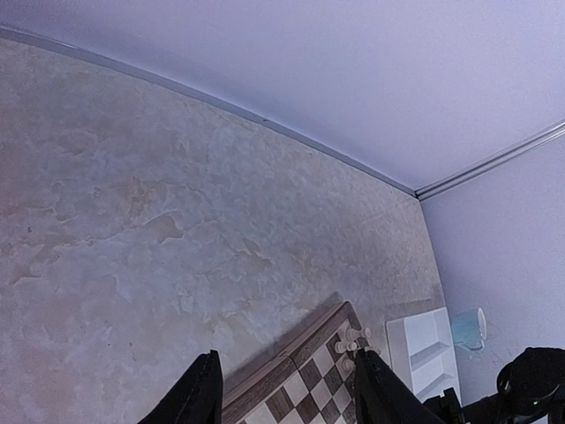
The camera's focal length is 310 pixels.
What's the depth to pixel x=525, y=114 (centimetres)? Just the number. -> 58.4
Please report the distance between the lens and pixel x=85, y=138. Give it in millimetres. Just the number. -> 267
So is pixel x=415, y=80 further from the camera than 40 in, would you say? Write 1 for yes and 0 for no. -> 0
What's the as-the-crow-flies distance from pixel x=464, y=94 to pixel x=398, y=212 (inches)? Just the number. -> 12.9
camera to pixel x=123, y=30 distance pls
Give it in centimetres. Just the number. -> 29.9
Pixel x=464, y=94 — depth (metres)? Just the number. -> 0.513
